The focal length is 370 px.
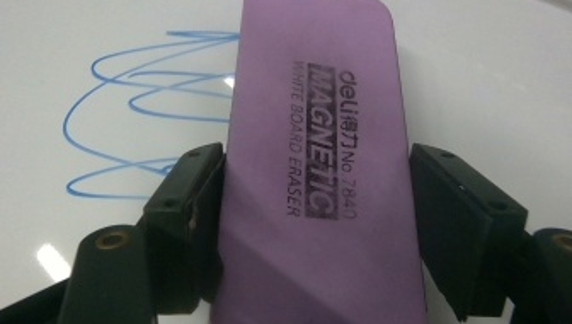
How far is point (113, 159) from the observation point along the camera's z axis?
141 millimetres

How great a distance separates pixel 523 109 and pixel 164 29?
0.151 metres

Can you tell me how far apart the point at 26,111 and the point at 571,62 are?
0.723 ft

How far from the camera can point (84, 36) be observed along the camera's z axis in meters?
0.168

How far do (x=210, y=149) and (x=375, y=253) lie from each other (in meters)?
0.047

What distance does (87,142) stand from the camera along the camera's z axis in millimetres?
145

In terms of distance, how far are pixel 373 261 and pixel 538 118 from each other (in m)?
0.094

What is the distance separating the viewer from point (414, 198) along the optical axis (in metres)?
0.093

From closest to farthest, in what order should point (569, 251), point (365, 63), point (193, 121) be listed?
1. point (569, 251)
2. point (365, 63)
3. point (193, 121)

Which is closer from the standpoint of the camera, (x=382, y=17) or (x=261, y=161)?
(x=261, y=161)

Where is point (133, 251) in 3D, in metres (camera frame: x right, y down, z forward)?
(-0.026, 0.015, 0.062)

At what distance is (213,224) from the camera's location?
0.083 m

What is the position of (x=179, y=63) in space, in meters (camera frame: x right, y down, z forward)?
(-0.046, -0.042, 0.157)

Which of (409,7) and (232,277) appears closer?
(232,277)

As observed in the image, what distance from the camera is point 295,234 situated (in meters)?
0.084

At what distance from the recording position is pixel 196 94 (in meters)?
0.150

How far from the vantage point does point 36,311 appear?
0.197ft

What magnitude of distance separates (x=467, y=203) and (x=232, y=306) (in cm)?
5.2

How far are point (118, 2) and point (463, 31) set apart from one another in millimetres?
158

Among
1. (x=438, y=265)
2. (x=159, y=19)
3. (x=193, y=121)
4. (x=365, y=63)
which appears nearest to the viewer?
(x=438, y=265)

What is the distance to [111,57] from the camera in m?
0.162

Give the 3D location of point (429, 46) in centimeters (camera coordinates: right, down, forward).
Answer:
(5.8, -4.7, 15.0)
